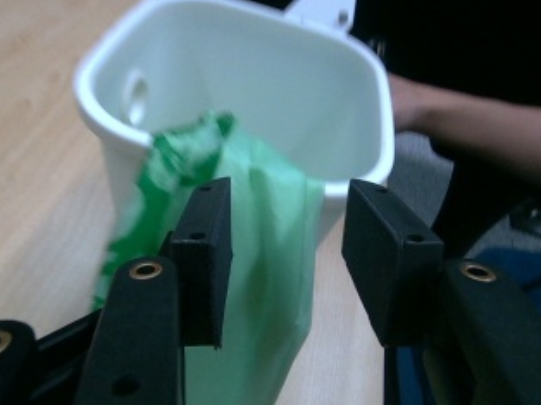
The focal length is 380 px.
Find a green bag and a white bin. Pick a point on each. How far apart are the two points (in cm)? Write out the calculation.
Green bag: at (286, 204), depth ≈ 10.9 cm
White bin: at (200, 54), depth ≈ 22.1 cm
Gap in the image plane ≈ 9.6 cm
Depth gap = 22.1 − 10.9 = 11.2 cm
Total distance = √(gap in the image plane² + depth gap²) = √(9.6² + 11.2²) = 14.8 cm
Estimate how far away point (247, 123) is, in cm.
25.2
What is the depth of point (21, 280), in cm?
24.1
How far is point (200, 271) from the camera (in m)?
0.07
